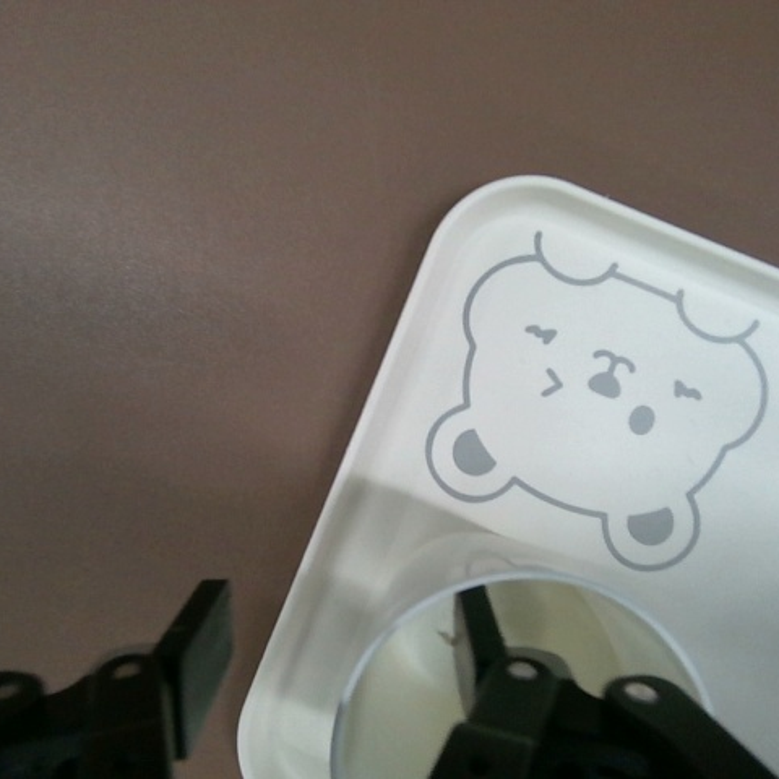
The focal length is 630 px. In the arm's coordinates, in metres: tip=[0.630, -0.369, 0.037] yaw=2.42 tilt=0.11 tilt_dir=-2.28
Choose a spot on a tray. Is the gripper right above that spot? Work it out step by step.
Tray: at (622, 406)
Going straight down, the gripper lands at: (340, 634)
Offset right in the image ≈ 0.090 m
Offset up in the image ≈ 0.058 m
Image right, in the arm's axes = (cos(yaw), sin(yaw)) = (cos(2.42), sin(2.42)) = (-0.751, 0.661)
Image up, in the arm's axes = (-sin(yaw), cos(yaw)) = (-0.661, -0.751)
Move = offset right · image right + offset up · image up = 0.090 · (-0.751, 0.661) + 0.058 · (-0.661, -0.751) = (-0.106, 0.016) m
Goal = tip + move = (0.630, -0.369) + (-0.106, 0.016) = (0.524, -0.353) m
Length of the move = √((-0.106)² + 0.016²) = 0.107 m
Lined up (within 0.02 m)? 0.107 ≥ 0.02, so no
